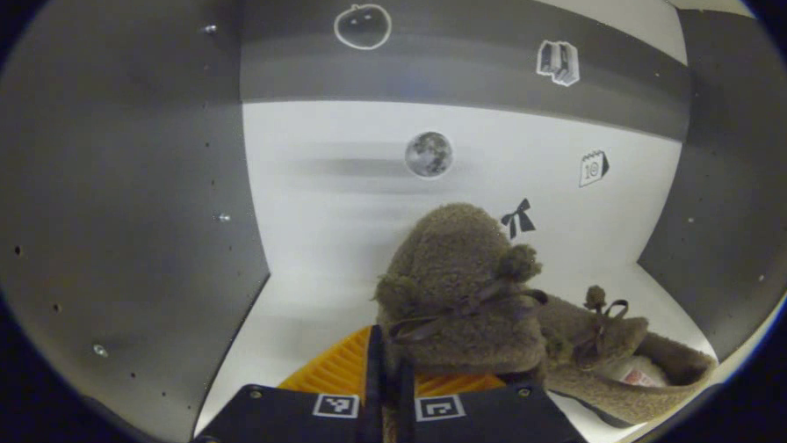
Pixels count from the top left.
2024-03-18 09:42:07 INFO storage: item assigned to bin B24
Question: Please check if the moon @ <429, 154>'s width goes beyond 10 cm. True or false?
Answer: false

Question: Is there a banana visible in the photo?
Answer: No, there is no banana visible in the photo.

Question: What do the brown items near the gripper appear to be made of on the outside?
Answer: Fuzzy, fleecy fabric

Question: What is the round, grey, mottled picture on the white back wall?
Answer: A picture of the moon

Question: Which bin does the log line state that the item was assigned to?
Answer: The item was assigned to bin B24.

